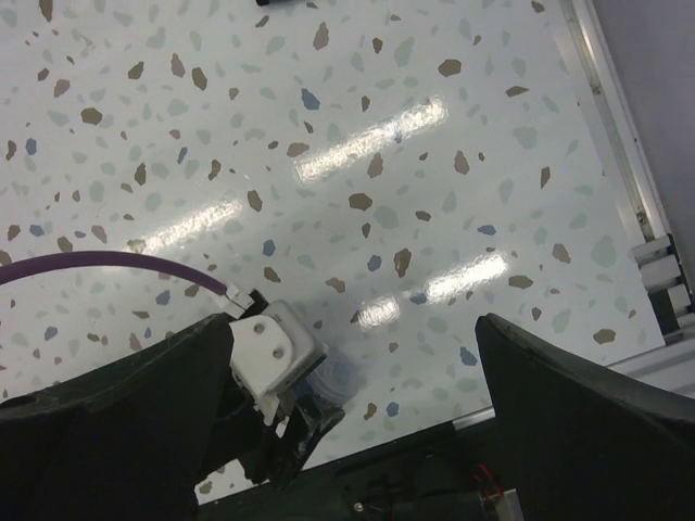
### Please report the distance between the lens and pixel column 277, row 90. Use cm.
About 37.8cm.

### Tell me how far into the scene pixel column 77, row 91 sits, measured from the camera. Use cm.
Around 39.6cm.

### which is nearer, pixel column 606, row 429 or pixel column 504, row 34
Pixel column 606, row 429 sits closer.

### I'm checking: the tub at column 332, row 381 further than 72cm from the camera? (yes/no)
No.

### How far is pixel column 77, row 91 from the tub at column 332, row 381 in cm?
Approximately 36.6cm.

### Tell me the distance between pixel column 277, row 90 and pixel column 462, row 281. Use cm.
It's about 23.9cm.

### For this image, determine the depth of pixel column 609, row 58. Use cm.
I'd estimate 37.2cm.

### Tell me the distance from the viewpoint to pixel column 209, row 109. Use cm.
The camera is 38.7cm from pixel column 209, row 109.

